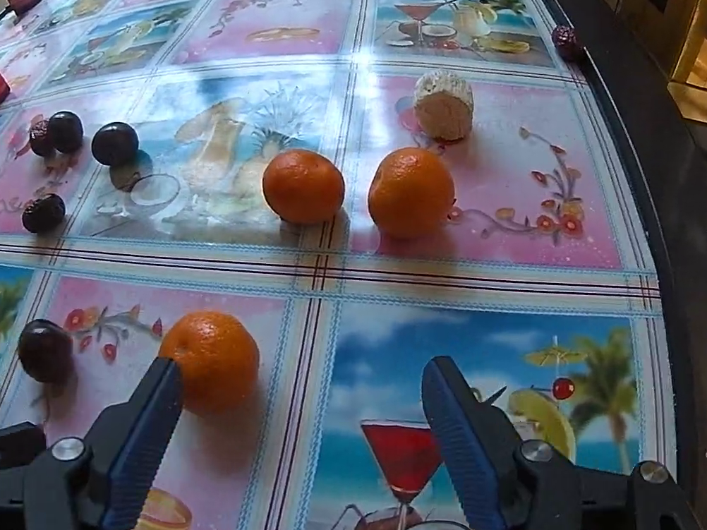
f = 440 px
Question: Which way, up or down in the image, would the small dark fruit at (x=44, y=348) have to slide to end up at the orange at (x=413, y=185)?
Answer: up

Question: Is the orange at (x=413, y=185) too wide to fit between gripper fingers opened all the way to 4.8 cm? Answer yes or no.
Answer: no

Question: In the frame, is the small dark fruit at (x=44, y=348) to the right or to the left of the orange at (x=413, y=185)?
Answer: left

